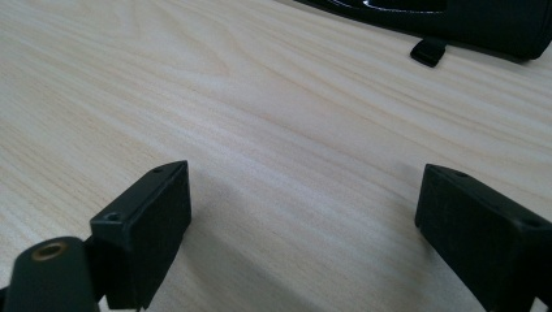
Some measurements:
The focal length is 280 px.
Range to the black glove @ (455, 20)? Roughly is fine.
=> 14 cm
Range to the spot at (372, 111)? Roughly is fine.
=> 13 cm
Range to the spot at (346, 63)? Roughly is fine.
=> 14 cm
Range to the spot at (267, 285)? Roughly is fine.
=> 9 cm
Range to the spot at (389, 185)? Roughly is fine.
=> 11 cm
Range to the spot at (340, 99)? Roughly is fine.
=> 13 cm
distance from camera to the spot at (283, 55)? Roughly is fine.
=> 14 cm
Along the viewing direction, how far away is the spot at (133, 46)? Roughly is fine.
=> 15 cm
